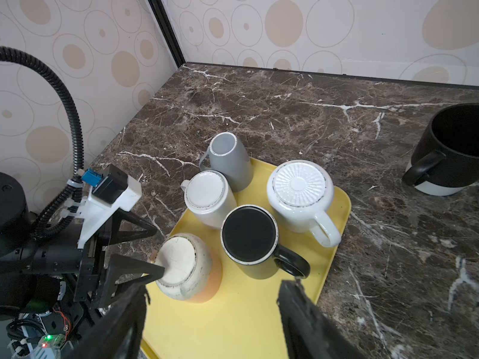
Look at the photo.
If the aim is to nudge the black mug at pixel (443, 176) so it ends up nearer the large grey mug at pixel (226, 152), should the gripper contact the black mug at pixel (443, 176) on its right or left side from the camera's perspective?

Right.

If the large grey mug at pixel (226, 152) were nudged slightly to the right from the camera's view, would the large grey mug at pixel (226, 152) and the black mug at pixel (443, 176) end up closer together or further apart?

Closer together.

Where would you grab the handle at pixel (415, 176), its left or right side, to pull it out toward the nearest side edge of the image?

Right.

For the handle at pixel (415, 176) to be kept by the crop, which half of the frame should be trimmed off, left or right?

Left.

